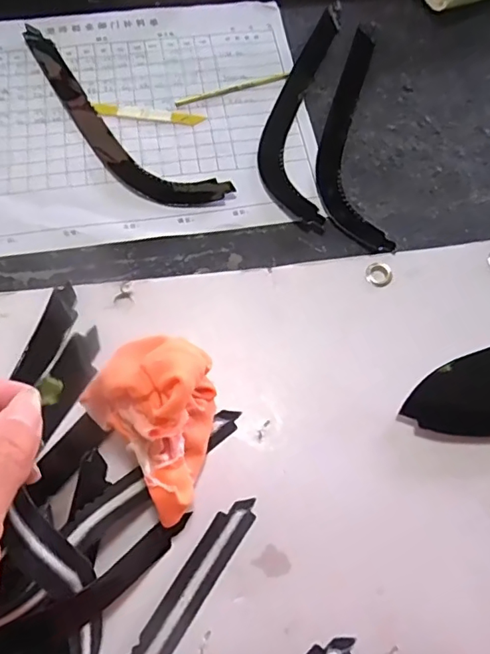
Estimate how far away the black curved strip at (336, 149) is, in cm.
37.0
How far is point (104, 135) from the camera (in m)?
0.361
